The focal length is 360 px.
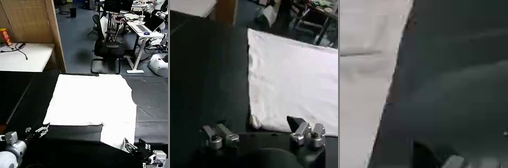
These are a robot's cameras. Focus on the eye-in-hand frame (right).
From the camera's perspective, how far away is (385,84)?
0.904ft

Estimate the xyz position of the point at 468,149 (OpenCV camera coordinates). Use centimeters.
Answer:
(2.6, 4.2, 24.5)

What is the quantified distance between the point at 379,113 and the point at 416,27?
0.112 m

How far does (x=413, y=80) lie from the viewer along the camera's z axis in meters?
0.287

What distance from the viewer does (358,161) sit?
0.224 m

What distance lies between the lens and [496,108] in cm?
27.3

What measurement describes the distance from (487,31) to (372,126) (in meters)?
0.149

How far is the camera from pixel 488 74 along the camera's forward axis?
297mm

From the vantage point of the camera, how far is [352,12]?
34.1cm

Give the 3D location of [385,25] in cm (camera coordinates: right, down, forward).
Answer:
(-3.6, -5.4, 32.8)

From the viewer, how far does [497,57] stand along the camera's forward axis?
12.33 inches

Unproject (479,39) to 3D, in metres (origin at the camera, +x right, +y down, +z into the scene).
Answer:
(0.045, -0.039, 0.327)

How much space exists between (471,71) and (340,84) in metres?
0.104

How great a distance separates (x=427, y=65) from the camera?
300 mm

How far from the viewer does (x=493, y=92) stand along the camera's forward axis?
28.4 cm
